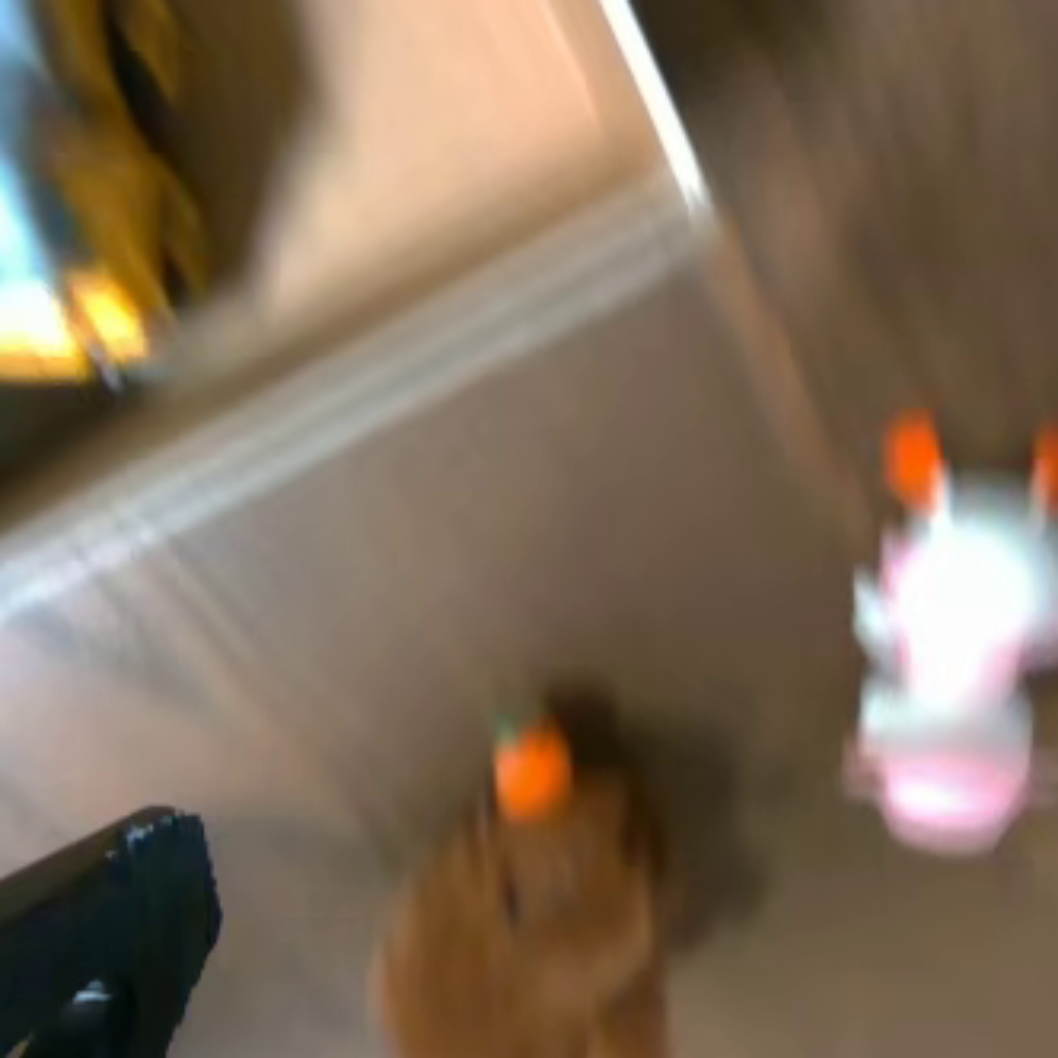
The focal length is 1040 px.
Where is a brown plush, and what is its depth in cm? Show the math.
Pixel: (514, 983)
Edge pixels: (393, 924), (661, 924)
Size in the image = 661 − 393 = 268 px
Physical size ≈ 7.9 cm
Depth = focal length × physical size / size in the image = 1040 × 7.9 / 268 = 30.7 cm
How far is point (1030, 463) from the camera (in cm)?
32.6
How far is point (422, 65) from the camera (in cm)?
24.4
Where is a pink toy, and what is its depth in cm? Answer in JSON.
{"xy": [976, 600], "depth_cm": 28.9}
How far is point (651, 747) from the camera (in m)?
0.340
